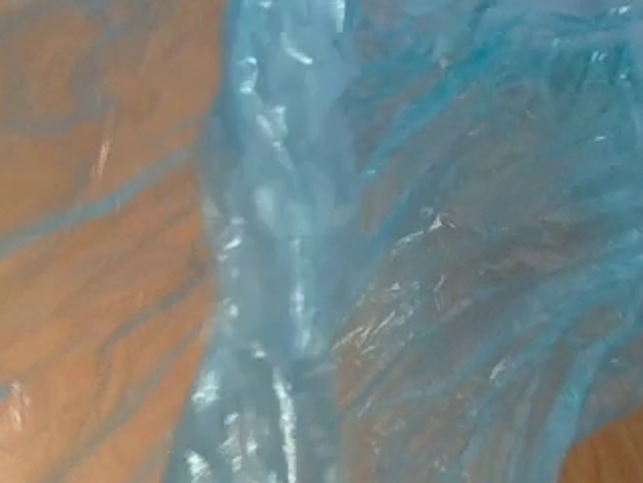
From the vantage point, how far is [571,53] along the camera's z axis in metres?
0.366

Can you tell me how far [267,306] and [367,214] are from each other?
0.188ft

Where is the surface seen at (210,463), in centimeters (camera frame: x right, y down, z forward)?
(-4.1, 8.3, 28.8)

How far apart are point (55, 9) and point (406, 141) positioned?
0.179m

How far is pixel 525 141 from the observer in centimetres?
34.8

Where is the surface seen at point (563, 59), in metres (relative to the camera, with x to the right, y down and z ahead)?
(0.110, -0.082, 0.365)

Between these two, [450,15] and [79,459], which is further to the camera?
[450,15]

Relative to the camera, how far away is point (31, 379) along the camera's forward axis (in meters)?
0.306

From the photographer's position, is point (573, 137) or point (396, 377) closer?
point (396, 377)

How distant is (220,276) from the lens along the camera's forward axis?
323mm

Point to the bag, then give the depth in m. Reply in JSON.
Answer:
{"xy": [430, 242], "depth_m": 0.326}

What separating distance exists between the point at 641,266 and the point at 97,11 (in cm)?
27.2

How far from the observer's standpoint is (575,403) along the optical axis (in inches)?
11.99

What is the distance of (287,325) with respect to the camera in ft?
1.019

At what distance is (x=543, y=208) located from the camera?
336 mm

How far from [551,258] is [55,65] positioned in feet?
0.780

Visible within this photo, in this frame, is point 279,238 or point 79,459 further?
point 279,238

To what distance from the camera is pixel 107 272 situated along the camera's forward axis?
1.069ft
